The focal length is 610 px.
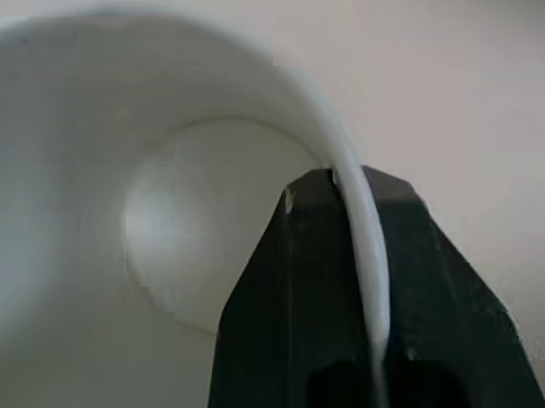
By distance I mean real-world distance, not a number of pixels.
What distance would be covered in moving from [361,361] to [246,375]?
0.44 inches

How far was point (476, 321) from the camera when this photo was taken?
0.063 m

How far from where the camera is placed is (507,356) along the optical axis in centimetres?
6.1

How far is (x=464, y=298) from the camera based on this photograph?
0.212ft

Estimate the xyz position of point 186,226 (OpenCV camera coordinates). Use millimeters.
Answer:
(-19, 5, 137)

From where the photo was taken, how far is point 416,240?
0.226 ft

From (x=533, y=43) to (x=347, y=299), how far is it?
20.1 cm

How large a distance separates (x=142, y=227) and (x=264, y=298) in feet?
0.249

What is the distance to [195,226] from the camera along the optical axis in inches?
5.39

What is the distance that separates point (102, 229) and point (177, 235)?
17 mm

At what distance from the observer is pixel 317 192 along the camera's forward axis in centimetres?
7.6

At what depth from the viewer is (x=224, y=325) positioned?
6.5 centimetres

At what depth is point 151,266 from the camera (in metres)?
0.138

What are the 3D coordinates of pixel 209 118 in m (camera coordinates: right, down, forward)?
(-0.013, -0.018, 0.125)

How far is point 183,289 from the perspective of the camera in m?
0.139

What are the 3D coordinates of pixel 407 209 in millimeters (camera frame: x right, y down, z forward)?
(16, 1, 72)

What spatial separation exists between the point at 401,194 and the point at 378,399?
0.082 feet

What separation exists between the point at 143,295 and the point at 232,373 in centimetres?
8.0
